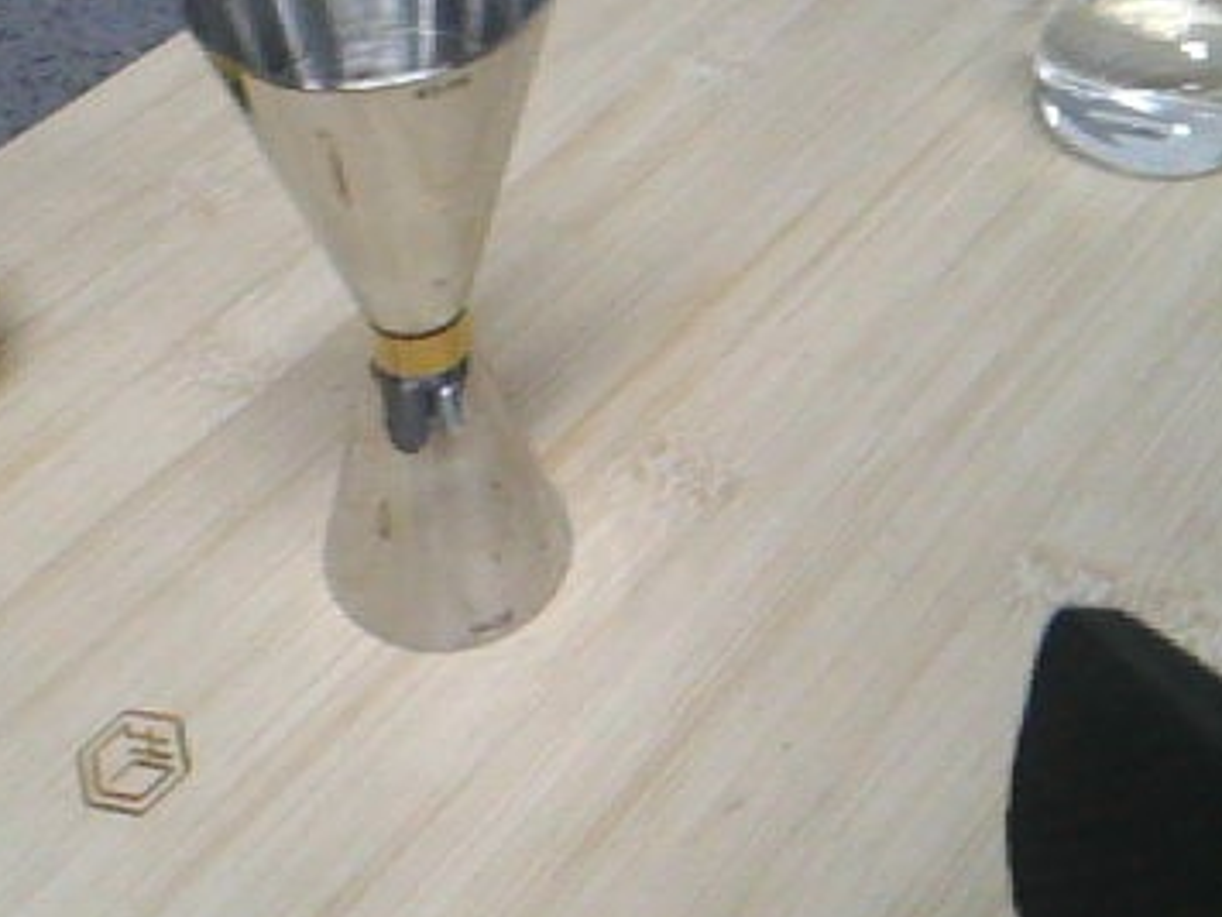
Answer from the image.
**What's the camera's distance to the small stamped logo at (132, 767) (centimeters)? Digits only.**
25.7

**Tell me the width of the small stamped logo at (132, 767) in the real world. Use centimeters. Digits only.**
1.7

